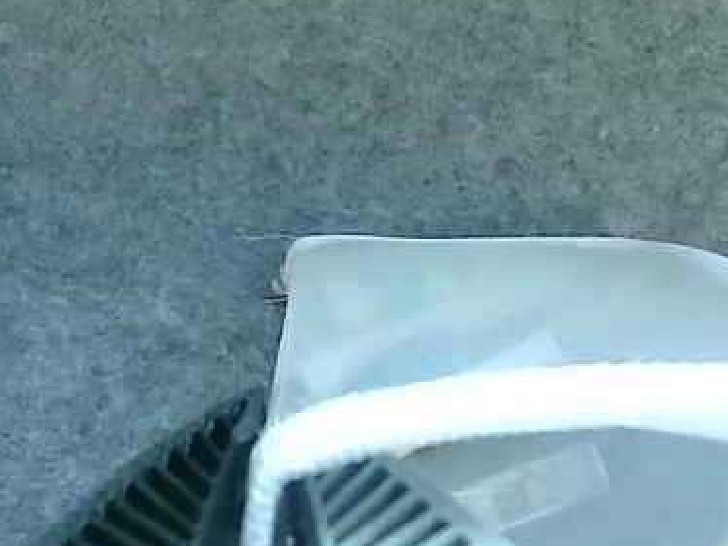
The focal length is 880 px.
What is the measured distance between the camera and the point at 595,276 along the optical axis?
293mm

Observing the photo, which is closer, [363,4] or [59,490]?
[59,490]

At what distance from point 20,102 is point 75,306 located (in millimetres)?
72

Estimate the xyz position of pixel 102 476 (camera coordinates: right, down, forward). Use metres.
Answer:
(-0.078, 0.061, 0.258)

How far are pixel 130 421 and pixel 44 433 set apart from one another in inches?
1.01

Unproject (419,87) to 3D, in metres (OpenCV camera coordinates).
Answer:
(0.019, -0.064, 0.307)

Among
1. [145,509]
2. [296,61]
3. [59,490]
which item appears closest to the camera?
[145,509]

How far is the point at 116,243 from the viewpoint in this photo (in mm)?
277

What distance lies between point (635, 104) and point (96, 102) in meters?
0.184

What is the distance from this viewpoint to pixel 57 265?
0.273 m

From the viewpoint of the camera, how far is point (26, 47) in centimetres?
29.1

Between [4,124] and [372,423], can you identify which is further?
[4,124]

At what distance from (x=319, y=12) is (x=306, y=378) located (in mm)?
131

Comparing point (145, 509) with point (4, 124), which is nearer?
point (145, 509)

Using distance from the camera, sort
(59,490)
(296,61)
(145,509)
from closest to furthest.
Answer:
(145,509) → (59,490) → (296,61)

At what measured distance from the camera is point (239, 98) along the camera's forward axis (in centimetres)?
29.7

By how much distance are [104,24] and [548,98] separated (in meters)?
0.154

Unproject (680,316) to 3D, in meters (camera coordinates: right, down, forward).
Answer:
(0.100, 0.014, 0.292)

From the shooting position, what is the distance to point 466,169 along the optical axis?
30.1 cm

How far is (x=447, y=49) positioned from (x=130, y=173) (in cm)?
11.8

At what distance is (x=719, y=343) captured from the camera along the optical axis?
290 millimetres

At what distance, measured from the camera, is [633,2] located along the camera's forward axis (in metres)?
0.327

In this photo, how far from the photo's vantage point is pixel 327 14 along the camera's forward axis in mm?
310
